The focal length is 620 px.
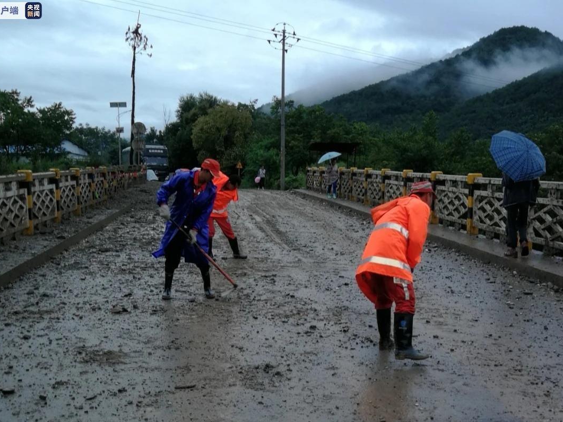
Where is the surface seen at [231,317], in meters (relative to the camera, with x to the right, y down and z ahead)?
(-0.50, 1.07, 6.16)

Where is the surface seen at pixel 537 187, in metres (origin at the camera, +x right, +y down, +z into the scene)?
(3.74, -0.34, 8.98)

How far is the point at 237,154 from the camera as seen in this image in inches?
2539

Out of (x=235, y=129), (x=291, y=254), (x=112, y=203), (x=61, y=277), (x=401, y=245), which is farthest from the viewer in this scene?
(x=235, y=129)

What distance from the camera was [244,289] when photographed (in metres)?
7.54

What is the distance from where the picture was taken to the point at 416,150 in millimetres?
32034

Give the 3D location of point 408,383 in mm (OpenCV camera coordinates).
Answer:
(893, 1216, 4332)

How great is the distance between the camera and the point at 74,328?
5687mm

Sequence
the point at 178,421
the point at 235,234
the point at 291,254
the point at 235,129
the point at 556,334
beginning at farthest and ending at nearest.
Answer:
the point at 235,129, the point at 235,234, the point at 291,254, the point at 556,334, the point at 178,421

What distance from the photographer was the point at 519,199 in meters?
8.94

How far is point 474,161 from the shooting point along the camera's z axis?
30.8 m

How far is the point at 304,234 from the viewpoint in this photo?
13.6m

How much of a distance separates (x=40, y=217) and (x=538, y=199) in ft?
29.2

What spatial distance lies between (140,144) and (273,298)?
28.0 meters

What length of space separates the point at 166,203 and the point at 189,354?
7.78 feet

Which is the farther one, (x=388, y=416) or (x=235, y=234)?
(x=235, y=234)

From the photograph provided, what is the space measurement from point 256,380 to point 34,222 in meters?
8.40

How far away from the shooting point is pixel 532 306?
6.86 metres

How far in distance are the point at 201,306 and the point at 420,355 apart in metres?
2.73

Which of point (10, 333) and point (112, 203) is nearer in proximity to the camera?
point (10, 333)

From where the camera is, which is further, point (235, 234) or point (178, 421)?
point (235, 234)

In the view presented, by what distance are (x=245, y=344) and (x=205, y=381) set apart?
3.03 feet

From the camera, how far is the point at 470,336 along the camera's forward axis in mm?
5575
